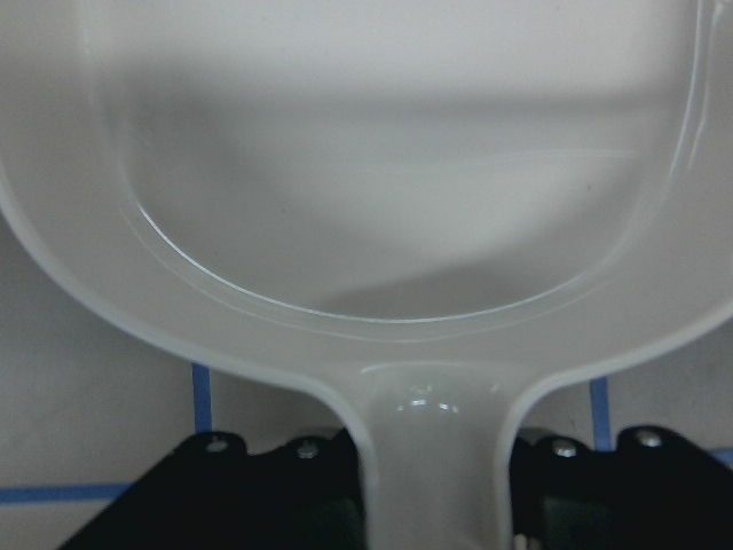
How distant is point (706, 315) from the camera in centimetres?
13.7

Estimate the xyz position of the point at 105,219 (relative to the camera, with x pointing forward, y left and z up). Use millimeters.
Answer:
(157, 79, 16)

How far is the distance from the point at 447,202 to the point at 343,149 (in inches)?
1.49

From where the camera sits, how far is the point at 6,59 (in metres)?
0.147

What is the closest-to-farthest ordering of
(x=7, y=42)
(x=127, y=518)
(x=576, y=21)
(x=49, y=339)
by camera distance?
1. (x=127, y=518)
2. (x=7, y=42)
3. (x=576, y=21)
4. (x=49, y=339)

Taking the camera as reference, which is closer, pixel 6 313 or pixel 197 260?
pixel 197 260

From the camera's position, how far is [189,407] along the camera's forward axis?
325 mm

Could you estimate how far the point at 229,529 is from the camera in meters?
0.087

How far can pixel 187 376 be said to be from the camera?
0.324 m

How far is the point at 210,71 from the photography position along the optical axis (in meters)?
0.169

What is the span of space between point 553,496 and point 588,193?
111 mm

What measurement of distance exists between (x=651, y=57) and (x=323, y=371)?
0.149 meters

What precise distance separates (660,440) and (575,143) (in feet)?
0.353

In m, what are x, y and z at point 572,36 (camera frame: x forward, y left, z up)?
(0.172, -0.063, 0.076)

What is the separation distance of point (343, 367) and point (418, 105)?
90 mm

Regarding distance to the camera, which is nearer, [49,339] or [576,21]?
[576,21]

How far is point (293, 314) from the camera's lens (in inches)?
6.54

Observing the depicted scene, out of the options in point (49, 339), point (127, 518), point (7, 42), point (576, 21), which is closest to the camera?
point (127, 518)

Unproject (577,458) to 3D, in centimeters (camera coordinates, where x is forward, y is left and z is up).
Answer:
(10.0, -3.8, -3.5)

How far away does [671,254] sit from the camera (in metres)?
0.160

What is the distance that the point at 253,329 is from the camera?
151 mm
